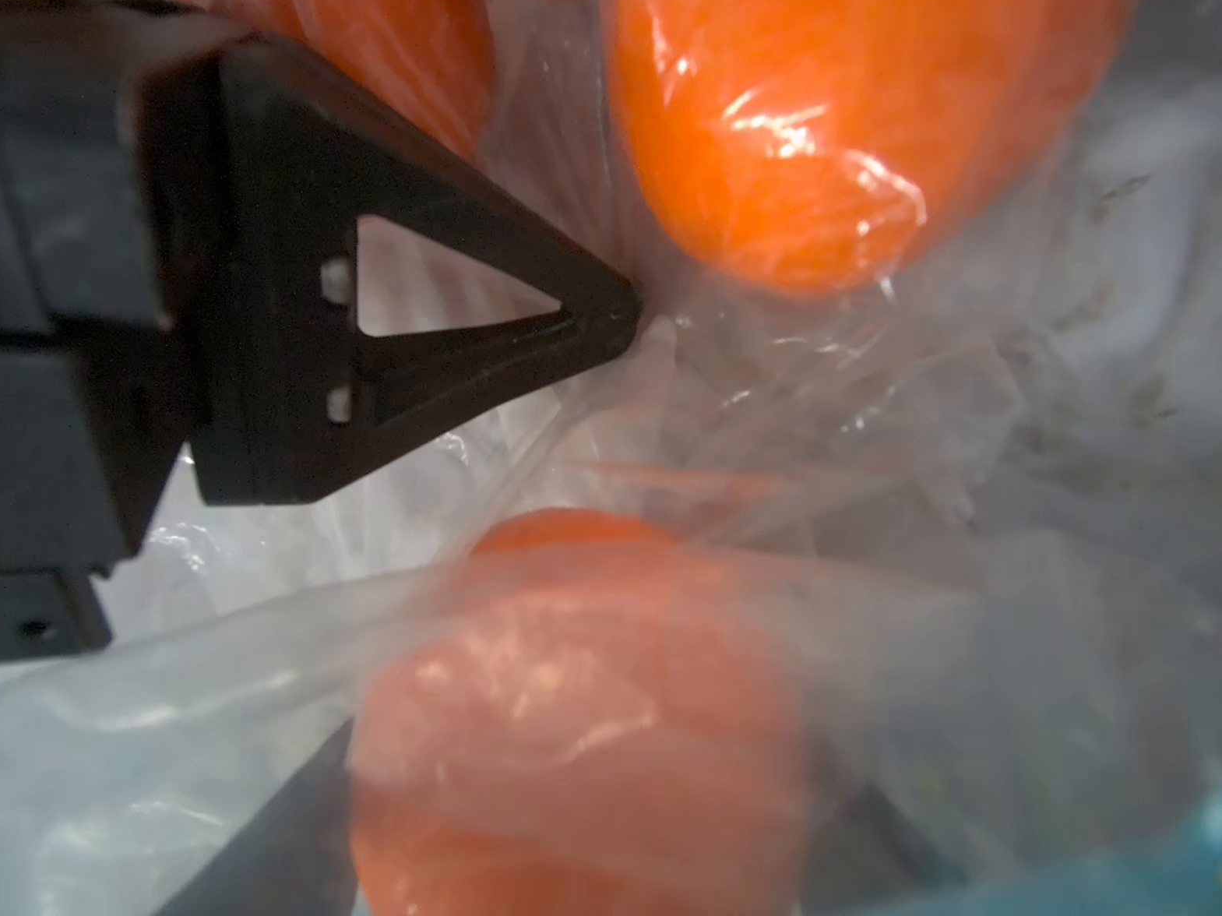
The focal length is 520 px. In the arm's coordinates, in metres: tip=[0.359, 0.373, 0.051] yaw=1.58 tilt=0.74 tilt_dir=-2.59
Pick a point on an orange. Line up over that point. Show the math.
Orange: at (831, 115)
Where the gripper would land: (636, 698)
Gap right in the image ≈ 0.046 m
Gap up in the image ≈ 0.081 m
Image right, in the arm's axes = (cos(yaw), sin(yaw)) = (cos(1.58), sin(1.58)) = (-0.009, 1.000)
Image up, in the arm's axes = (-sin(yaw), cos(yaw)) = (-1.000, -0.009)
Move = gap right × image right + gap up × image up = 0.046 × (-0.009, 1.000) + 0.081 × (-1.000, -0.009) = (-0.081, 0.045) m
Goal = tip + move = (0.359, 0.373) + (-0.081, 0.045) = (0.278, 0.418) m
Distance to move = √((-0.081)² + 0.045²) = 0.093 m
Lined up before the move (within 0.02 m)? 0.093 ≥ 0.02, so no
